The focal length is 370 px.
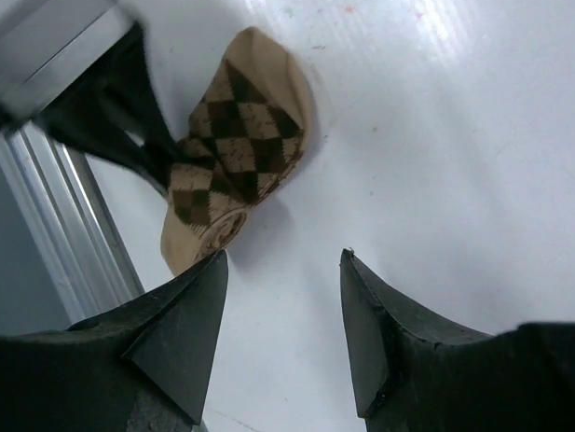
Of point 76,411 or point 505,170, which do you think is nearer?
point 76,411

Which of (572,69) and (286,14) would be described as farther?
(286,14)

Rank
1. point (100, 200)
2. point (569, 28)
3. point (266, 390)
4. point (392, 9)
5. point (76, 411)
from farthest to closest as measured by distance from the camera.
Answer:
point (100, 200)
point (266, 390)
point (392, 9)
point (569, 28)
point (76, 411)

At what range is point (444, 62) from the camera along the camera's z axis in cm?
20.4

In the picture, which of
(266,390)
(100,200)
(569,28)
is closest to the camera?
(569,28)

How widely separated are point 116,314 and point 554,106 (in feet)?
0.728

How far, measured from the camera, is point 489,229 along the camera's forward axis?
0.210 metres

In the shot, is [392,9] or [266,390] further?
[266,390]

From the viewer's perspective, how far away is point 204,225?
0.218 meters

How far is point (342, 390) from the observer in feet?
0.877

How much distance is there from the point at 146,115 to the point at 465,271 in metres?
0.205

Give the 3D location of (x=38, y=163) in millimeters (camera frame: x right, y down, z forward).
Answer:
(-234, -49, 346)

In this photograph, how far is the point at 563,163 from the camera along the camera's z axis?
19.0 centimetres

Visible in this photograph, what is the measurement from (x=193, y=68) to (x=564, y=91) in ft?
0.759

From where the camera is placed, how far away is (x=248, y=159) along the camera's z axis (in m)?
0.246

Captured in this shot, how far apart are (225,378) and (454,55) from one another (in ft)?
0.951

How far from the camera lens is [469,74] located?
0.200 metres

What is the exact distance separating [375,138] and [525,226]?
3.91 inches

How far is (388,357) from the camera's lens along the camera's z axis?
7.0cm

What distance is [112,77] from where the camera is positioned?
0.169 m

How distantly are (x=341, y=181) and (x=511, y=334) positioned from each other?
207 mm

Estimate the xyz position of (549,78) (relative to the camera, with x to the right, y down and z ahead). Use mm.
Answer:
(137, -72, 186)

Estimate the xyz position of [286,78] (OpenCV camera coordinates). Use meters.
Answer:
(-0.001, -0.087, 0.231)
